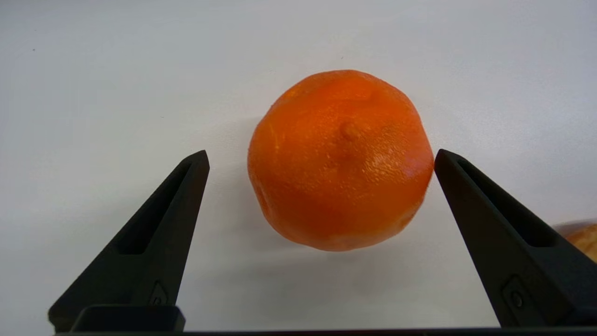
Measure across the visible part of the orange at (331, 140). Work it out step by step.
True size ≈ 5.8 cm
Edges: (308, 76), (370, 245)
Size in pixels = √((370 − 308)² + (245 − 76)²) = 180 px
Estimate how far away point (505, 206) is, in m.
0.089
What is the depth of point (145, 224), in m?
0.084
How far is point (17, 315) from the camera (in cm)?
16.3
